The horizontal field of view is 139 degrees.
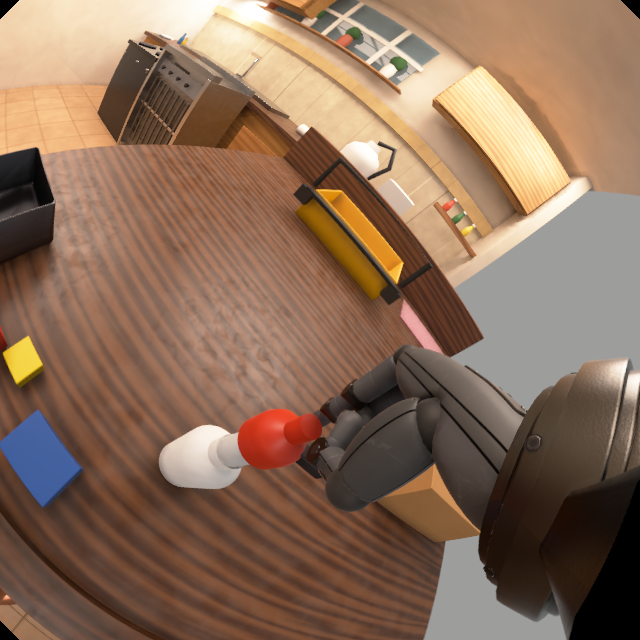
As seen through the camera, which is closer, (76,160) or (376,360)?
(76,160)

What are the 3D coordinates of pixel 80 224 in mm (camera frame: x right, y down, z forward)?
(-455, -182, 333)

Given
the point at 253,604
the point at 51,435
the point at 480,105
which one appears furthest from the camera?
the point at 480,105

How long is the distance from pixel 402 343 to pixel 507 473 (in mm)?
1058

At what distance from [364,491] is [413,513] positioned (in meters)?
0.61

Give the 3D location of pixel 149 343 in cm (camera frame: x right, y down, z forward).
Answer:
(-27.1, 3.7, 35.9)

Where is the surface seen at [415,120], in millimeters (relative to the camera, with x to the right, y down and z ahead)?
(892, -1863, 1869)

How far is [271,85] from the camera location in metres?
2.10

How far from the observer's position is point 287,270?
739 mm

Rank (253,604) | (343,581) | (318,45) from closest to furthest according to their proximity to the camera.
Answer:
(253,604) → (343,581) → (318,45)

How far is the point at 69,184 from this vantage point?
0.33 metres

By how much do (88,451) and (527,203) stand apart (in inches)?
102.95

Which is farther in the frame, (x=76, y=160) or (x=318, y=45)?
(x=318, y=45)

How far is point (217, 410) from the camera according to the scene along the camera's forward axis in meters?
0.39

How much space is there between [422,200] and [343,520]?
2.54 meters

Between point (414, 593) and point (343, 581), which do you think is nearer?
point (343, 581)

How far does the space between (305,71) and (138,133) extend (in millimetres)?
1798

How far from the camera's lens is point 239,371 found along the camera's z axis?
460 millimetres

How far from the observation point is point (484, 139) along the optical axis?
1.45 m

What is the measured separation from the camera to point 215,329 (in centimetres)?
46.9

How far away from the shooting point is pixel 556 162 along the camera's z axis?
49.25 inches

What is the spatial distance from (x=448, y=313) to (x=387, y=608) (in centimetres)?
137.8

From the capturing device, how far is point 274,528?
0.33 metres
